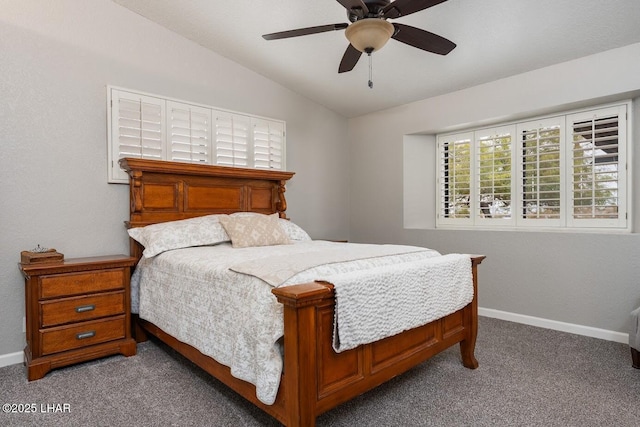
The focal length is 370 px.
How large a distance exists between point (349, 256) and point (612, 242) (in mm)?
2341

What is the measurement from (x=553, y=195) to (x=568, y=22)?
4.88 ft

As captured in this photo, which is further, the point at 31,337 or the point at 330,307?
the point at 31,337

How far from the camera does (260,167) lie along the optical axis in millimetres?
4094

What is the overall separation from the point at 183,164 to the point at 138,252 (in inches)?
33.5

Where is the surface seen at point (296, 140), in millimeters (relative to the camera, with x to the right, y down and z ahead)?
(-282, -875, 4480)

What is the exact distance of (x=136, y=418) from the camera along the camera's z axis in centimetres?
190

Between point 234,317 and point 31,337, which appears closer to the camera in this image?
point 234,317

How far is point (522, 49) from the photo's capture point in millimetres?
3035

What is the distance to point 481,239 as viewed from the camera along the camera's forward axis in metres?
3.79

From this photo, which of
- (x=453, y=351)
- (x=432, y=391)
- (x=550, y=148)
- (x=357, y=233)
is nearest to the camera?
(x=432, y=391)

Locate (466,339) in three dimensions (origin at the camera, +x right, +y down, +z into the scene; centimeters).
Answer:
(97, 84, 249)

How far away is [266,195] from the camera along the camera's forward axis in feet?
13.3

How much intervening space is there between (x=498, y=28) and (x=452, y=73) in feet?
2.43

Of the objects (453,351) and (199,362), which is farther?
(453,351)

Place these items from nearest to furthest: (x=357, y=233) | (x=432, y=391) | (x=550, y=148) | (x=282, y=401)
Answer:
1. (x=282, y=401)
2. (x=432, y=391)
3. (x=550, y=148)
4. (x=357, y=233)

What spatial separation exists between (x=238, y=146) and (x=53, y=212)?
5.67ft

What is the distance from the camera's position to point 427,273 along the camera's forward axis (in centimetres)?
209

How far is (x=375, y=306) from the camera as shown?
1.75 m

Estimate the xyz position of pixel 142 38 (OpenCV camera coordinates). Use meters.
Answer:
(-1.57, -1.54, 3.30)

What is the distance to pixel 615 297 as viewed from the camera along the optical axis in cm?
300

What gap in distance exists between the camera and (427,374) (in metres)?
2.40

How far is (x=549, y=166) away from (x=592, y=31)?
1.18 meters
